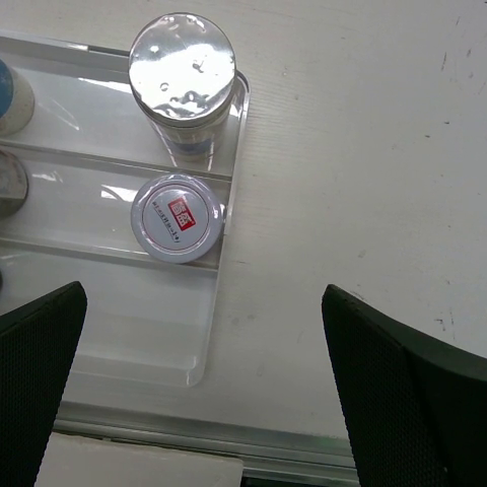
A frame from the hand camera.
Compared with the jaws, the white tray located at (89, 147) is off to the left.
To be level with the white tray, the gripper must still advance twenty-one centimetres.
